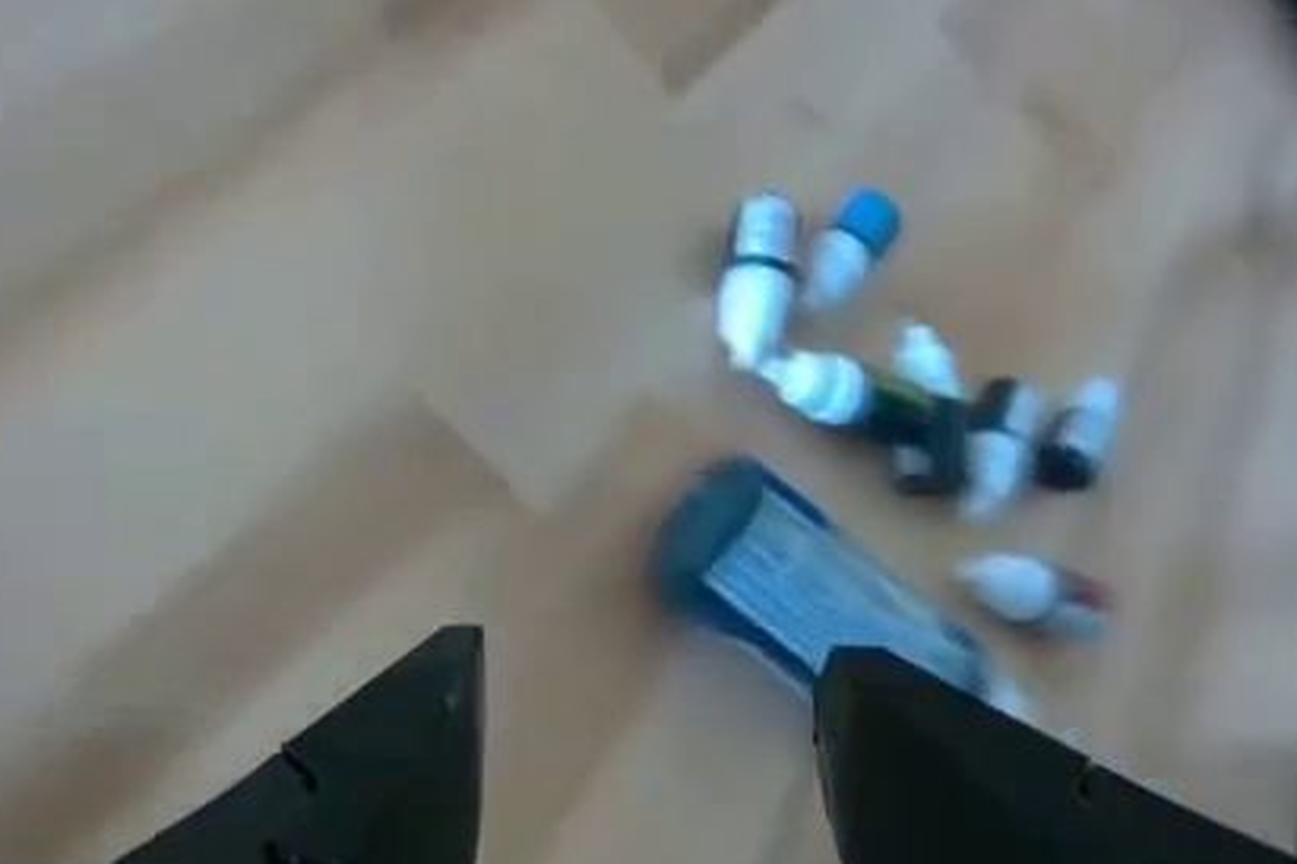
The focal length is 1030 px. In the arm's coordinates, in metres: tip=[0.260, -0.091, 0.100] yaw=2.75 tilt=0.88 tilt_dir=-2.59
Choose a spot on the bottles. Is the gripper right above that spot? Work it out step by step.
Bottles: at (909, 422)
Spot straight below the gripper: (303, 752)
Gap right in the picture: about 0.161 m
Gap up in the picture: about 0.097 m
Picture right, in the arm's axes = (cos(yaw), sin(yaw)) = (cos(2.75), sin(2.75)) = (-0.924, 0.382)
Picture up, in the arm's axes = (-sin(yaw), cos(yaw)) = (-0.382, -0.924)
Move = gap right * picture right + gap up * picture up = 0.161 * (-0.924, 0.382) + 0.097 * (-0.382, -0.924) = (-0.186, -0.028) m
New position = tip + move = (0.260, -0.091) + (-0.186, -0.028) = (0.074, -0.119) m
Length of the move = sqrt((-0.186)^2 + (-0.028)^2) = 0.188 m
Lined up (within 0.02 m)? 0.188 >= 0.02, so no
